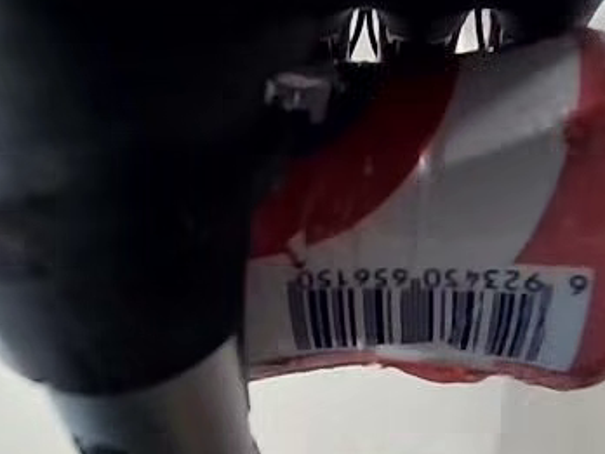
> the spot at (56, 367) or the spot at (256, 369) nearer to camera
the spot at (56, 367)
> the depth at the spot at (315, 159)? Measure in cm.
9.1 centimetres
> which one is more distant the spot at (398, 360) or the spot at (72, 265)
the spot at (398, 360)
